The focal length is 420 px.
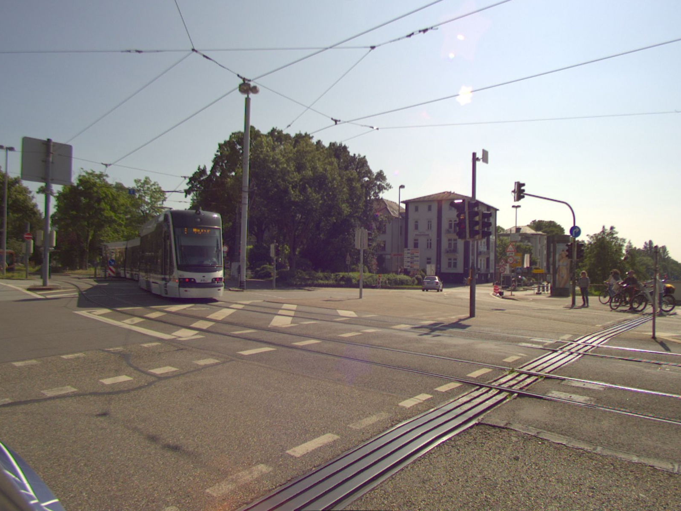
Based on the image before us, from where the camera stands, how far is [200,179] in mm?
55064

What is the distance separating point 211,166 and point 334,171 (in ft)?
92.7

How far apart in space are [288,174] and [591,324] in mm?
26768

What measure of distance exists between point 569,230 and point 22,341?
21.6 m

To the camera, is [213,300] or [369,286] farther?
[369,286]

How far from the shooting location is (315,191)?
37244mm

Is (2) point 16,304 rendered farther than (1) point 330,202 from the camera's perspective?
No

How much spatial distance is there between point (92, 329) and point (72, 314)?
4.48 metres

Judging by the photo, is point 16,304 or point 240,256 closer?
point 16,304

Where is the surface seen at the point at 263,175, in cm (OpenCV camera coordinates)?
(-650, -662, 3614)

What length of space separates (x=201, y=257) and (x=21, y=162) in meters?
14.2

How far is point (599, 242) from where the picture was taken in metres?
45.5

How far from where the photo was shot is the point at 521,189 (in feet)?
63.9

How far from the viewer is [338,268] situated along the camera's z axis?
53.2 meters

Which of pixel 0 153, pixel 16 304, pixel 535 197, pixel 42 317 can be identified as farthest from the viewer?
pixel 0 153

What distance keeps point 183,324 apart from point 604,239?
48163 mm

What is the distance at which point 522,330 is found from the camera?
9745mm

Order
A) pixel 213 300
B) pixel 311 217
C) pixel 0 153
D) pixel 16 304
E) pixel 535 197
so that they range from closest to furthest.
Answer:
1. pixel 213 300
2. pixel 16 304
3. pixel 535 197
4. pixel 311 217
5. pixel 0 153

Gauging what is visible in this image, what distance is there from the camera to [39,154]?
2411 cm

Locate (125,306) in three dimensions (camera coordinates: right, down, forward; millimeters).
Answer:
(-8161, 1882, 16394)

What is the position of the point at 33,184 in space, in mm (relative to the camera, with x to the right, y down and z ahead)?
(-16958, -3843, 23942)

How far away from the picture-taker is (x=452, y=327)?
10.4m

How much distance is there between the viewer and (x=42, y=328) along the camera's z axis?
1045 centimetres
